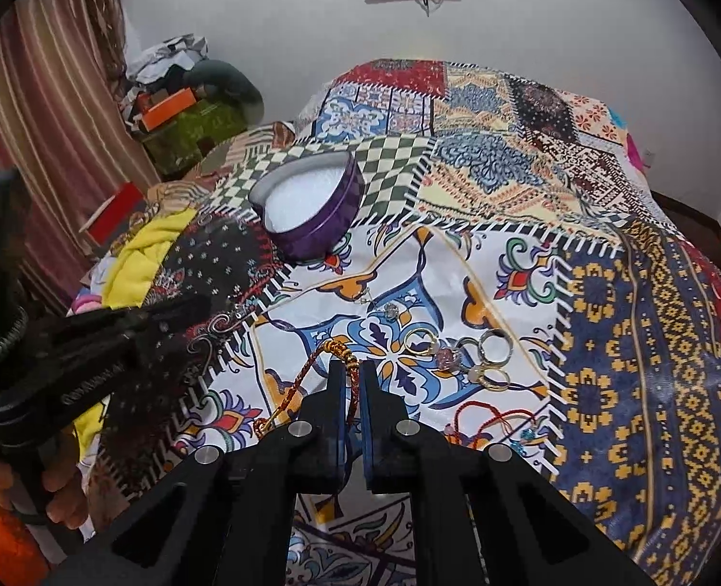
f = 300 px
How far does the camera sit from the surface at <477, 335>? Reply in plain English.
The camera is 166mm from the surface at <477, 335>.
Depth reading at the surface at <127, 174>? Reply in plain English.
I'd estimate 1184mm.
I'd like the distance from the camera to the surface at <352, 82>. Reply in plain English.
That's 501mm.
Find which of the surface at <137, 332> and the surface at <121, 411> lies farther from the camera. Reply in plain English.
The surface at <121, 411> is deeper.
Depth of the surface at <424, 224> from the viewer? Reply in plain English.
I'd say 201mm.
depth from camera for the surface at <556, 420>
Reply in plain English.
About 124mm from the camera.
